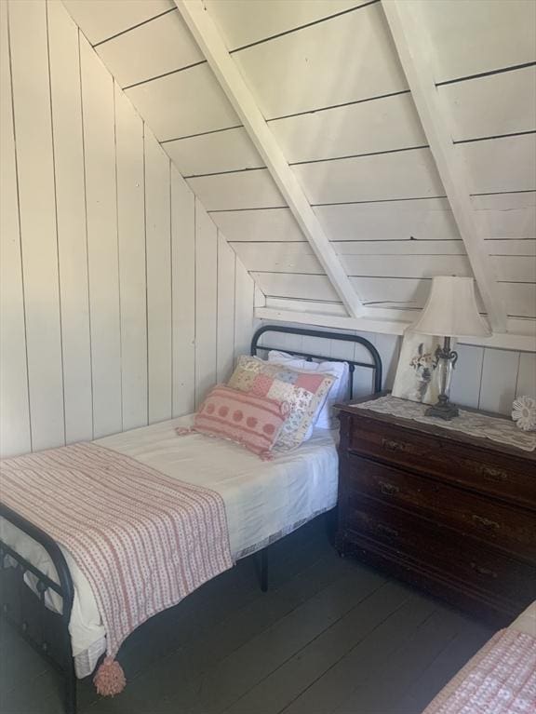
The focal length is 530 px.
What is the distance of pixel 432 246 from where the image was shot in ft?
6.95

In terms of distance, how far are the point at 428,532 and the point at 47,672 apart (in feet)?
4.78

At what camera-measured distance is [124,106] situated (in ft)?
7.88

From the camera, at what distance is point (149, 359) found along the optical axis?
2.69 metres

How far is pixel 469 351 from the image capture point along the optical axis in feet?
7.79

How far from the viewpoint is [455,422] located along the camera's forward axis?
7.05 ft

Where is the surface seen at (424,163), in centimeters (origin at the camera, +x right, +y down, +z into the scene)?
(53, -66, 180)

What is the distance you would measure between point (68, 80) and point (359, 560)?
2440 mm

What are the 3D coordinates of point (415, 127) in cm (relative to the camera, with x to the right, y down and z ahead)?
(47, -74, 170)

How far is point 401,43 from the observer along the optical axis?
1430 mm

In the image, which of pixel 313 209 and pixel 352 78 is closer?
pixel 352 78

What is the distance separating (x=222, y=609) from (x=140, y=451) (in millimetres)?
734

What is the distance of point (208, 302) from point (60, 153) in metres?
1.04

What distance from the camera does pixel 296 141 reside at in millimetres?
2024

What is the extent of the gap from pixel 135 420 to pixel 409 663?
5.31ft

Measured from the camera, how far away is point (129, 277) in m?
2.55

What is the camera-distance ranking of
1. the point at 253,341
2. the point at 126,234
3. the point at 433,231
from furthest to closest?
the point at 253,341 → the point at 126,234 → the point at 433,231

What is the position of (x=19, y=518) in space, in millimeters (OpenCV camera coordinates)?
(-762, 496, 1621)

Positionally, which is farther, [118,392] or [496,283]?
[118,392]

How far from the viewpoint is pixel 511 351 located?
225 cm

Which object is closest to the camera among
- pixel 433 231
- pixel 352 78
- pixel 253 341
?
pixel 352 78

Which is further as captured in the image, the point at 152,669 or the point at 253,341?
the point at 253,341

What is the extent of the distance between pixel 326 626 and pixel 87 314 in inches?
65.1
